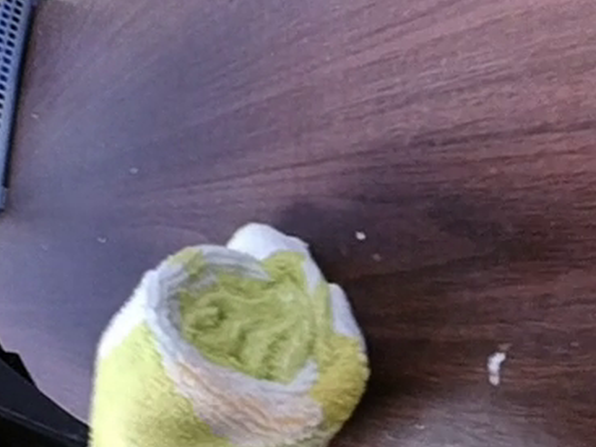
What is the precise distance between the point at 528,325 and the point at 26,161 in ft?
1.509

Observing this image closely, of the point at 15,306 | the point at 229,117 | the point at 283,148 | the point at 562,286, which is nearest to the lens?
the point at 562,286

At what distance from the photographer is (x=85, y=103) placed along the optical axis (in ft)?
1.091

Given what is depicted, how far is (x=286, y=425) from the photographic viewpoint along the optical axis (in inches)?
4.62

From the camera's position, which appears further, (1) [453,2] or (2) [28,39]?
(2) [28,39]

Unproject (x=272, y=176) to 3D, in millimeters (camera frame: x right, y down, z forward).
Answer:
(-8, -14, 169)

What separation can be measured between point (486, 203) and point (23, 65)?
58.1 cm

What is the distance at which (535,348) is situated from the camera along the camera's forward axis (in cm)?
9.8

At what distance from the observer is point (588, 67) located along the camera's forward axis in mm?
96

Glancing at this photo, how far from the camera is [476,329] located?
0.109 m

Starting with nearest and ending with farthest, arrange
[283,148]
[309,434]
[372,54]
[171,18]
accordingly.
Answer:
[309,434], [372,54], [283,148], [171,18]

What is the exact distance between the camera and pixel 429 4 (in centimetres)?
12.8

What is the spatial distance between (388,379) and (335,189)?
5.2 centimetres

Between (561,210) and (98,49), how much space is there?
12.26 inches

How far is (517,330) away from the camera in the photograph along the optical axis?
10.2cm

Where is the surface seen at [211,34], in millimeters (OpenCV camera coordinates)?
(-34, -76, 212)

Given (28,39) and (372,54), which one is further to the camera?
(28,39)

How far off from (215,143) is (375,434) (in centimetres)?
11.8

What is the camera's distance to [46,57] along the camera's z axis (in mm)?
452

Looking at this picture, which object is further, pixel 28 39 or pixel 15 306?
pixel 28 39

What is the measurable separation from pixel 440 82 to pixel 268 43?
0.076 m

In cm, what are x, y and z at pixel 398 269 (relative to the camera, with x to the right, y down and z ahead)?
(2.4, 1.1, 12.8)

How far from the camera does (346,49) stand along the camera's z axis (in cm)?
15.0
